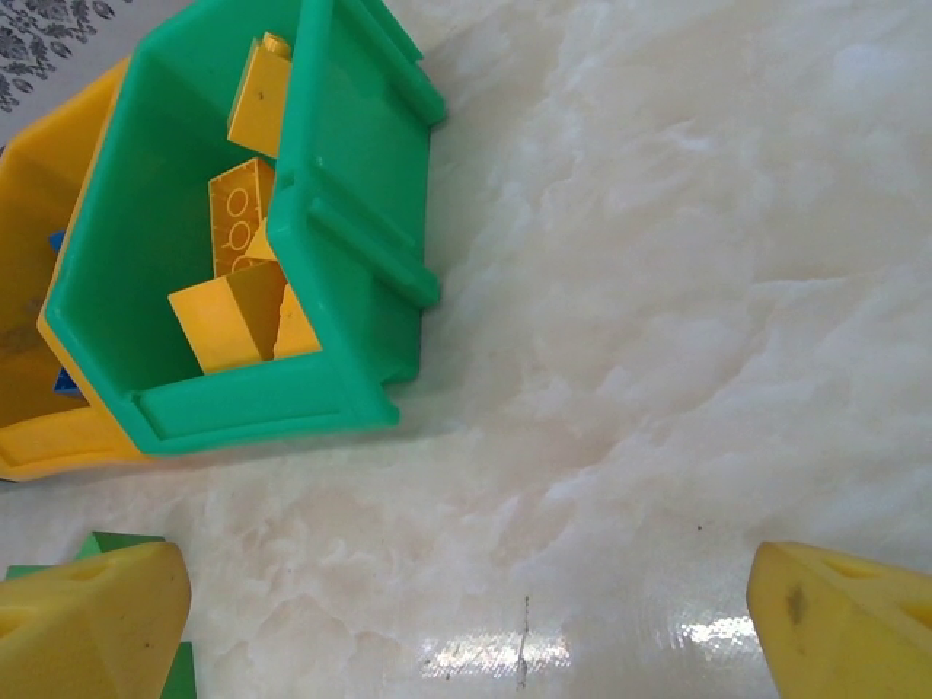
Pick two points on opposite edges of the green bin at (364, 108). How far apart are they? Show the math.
True span ≈ 13.2 cm
Edges: (73, 227), (424, 227)
Span in the image = 424 − 73 = 351 px
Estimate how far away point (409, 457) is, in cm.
20.1
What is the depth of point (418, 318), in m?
0.212
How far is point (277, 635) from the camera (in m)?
0.205
